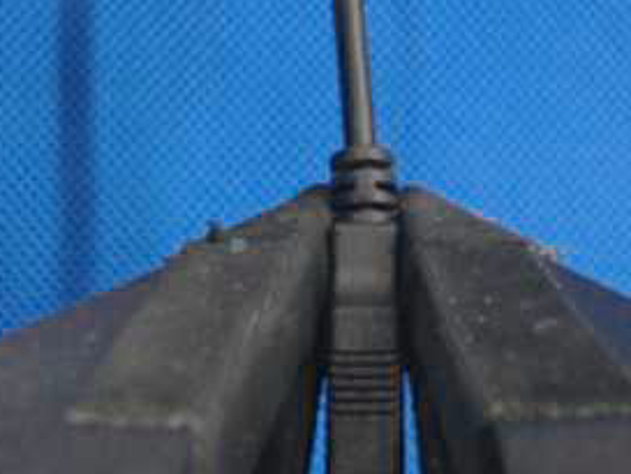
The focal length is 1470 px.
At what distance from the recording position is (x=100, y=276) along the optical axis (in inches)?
7.33

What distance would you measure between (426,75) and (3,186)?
0.06m

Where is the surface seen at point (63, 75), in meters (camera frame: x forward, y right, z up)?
(0.188, -0.032, 0.021)

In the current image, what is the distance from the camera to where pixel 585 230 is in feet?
0.65

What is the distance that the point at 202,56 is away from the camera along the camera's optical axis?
0.19 metres

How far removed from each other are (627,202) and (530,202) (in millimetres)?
14

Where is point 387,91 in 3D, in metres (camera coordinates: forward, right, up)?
(0.195, 0.010, 0.019)

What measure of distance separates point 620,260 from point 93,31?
7.6 cm

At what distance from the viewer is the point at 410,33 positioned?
196 millimetres

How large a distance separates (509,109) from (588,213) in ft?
0.06

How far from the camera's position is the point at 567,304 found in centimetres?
10.6

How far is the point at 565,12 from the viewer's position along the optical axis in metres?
0.20

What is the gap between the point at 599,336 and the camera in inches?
3.78

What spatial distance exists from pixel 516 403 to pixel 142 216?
110mm

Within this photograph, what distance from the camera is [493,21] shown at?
0.651 ft

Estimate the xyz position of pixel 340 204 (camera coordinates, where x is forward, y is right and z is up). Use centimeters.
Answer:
(15.4, 0.3, 0.3)

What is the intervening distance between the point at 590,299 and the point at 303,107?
9.0cm

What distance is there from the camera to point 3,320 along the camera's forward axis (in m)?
0.18
